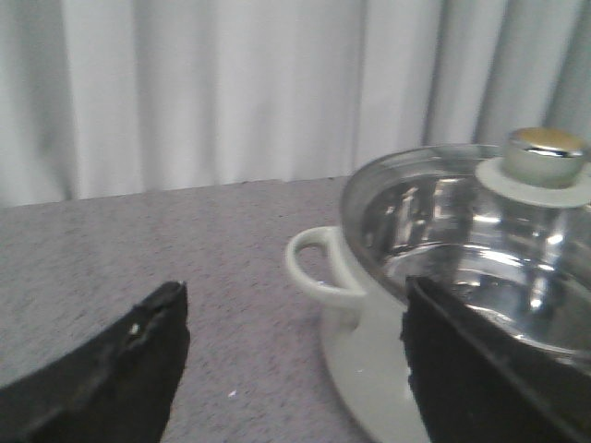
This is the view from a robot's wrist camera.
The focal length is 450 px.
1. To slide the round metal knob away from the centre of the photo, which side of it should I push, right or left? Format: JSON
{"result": "left"}
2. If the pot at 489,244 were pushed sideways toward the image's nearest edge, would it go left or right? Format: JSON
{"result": "right"}
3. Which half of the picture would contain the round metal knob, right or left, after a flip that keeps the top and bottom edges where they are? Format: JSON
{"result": "left"}
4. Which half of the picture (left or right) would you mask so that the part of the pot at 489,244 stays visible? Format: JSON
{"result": "left"}
